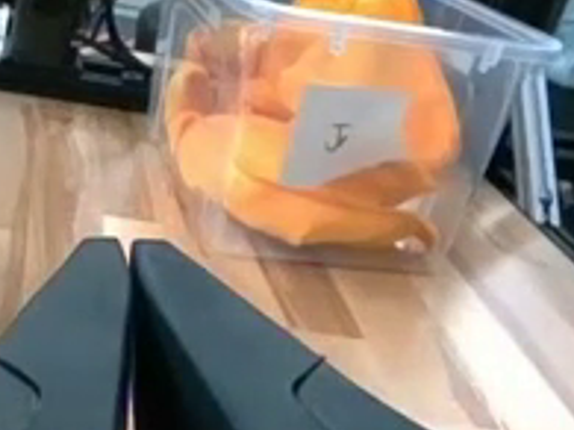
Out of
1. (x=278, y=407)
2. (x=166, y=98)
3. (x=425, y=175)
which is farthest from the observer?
(x=166, y=98)

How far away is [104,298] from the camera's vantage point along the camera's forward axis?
0.09m

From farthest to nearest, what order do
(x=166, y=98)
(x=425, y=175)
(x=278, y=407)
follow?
1. (x=166, y=98)
2. (x=425, y=175)
3. (x=278, y=407)

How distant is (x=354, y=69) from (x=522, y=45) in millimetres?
92

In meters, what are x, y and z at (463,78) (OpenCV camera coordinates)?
(0.091, -0.075, 0.544)

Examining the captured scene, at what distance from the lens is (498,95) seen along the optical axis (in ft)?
1.83

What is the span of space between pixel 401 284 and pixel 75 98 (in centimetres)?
31.1

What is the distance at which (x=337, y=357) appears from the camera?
0.49m

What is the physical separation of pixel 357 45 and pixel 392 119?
5.2cm

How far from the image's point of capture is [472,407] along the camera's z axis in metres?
0.49

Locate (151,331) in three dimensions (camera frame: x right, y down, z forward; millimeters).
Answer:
(-12, 10, 87)

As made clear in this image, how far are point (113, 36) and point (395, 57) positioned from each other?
32.7 centimetres

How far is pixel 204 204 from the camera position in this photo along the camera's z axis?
1.976 feet

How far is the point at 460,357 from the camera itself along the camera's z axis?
1.742 ft

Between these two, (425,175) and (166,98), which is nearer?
(425,175)

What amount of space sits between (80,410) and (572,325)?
56.1 centimetres

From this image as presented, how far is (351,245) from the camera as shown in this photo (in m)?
0.61

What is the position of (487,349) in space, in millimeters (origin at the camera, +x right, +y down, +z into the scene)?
(99, 68, 545)

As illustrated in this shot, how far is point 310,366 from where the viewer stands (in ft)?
0.26

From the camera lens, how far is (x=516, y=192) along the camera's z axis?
31.06 inches

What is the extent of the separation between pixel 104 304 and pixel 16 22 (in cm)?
69.3
